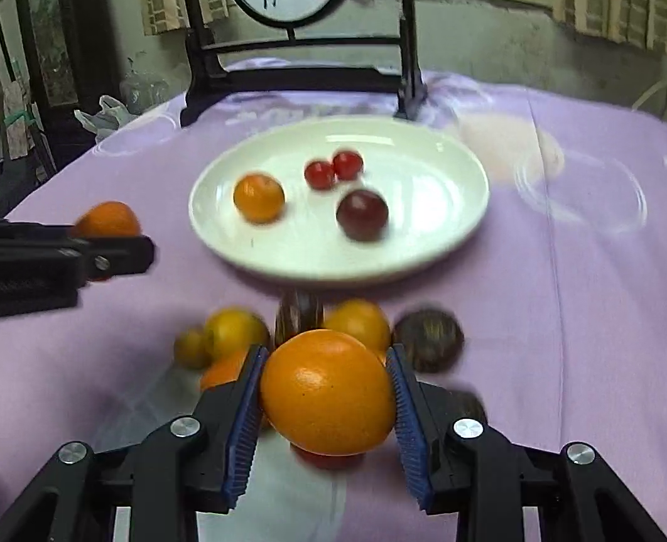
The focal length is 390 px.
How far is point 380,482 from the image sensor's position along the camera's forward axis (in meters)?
0.17

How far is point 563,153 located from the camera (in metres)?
0.36

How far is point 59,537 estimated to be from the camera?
0.131 feet

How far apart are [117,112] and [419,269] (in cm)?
122.4

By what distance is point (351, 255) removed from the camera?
0.940 ft

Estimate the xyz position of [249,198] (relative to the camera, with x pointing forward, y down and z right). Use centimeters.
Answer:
(30.6, -5.9, -6.8)

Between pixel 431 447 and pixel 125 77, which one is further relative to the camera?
pixel 125 77

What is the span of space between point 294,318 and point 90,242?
11.5cm

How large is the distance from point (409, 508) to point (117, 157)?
54.1 centimetres

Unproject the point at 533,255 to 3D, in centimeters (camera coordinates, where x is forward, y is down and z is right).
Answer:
(27.2, -1.1, 15.5)

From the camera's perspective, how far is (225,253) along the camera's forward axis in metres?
0.25

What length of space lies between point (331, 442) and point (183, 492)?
0.148ft

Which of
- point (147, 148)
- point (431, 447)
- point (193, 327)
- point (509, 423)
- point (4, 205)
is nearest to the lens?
point (431, 447)

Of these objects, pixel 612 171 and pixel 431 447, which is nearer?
pixel 431 447

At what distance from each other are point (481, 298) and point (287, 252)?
147mm

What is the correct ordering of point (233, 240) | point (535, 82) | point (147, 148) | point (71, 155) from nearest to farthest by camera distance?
point (233, 240) < point (147, 148) < point (535, 82) < point (71, 155)

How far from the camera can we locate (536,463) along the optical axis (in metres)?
0.07

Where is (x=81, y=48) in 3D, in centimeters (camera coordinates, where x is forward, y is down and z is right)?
(111.1, -88.3, -101.0)

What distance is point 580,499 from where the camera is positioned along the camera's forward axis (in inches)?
1.99

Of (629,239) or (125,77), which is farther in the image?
(125,77)

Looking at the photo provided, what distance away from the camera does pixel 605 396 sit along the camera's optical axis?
181mm

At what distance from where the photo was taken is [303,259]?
0.29 metres

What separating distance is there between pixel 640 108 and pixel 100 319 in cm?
120.9
